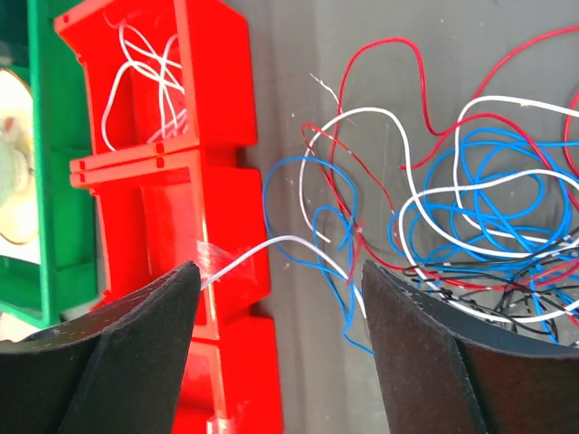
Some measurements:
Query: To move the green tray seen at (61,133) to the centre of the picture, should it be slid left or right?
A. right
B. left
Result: A
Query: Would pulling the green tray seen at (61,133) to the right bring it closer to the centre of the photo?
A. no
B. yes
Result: B
